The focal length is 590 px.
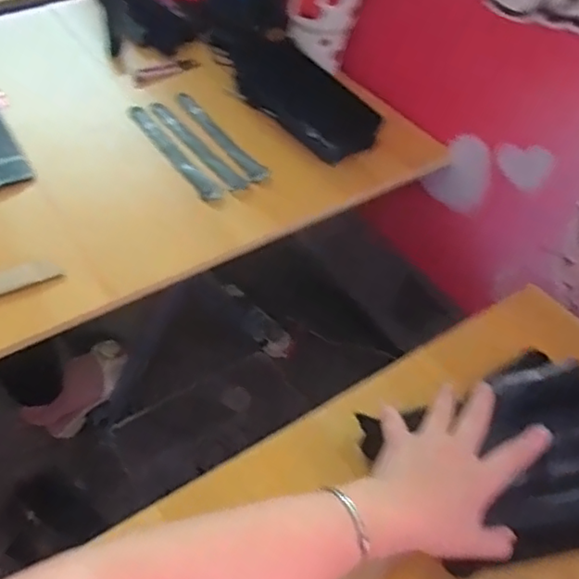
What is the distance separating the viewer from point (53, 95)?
0.718m

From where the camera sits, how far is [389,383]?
0.567 meters

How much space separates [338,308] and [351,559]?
91.3cm

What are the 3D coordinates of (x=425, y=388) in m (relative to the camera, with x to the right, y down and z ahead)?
(0.120, 0.090, 0.561)

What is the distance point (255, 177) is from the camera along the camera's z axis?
680 mm

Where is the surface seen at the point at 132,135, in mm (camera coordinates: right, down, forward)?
(-187, -182, 680)

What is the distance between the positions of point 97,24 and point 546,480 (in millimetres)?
829

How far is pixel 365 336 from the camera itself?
126.4cm

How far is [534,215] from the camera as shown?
747 mm

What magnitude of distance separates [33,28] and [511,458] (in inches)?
33.59

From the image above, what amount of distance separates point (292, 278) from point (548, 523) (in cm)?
79.5

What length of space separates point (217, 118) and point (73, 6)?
35.7 centimetres

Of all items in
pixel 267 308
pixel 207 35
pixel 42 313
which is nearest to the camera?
pixel 42 313

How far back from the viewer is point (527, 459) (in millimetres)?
471

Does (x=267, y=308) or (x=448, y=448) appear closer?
(x=448, y=448)

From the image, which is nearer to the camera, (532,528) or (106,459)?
(532,528)

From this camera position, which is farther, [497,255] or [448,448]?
[497,255]

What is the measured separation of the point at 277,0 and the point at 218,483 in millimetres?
681

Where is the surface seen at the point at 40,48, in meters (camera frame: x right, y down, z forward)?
(-0.360, -0.348, 0.808)

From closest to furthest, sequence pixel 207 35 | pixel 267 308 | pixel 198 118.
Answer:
pixel 198 118 → pixel 207 35 → pixel 267 308

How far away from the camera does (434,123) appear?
0.812 m

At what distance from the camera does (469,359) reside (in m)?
0.631

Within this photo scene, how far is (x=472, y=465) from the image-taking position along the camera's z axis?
1.471 feet
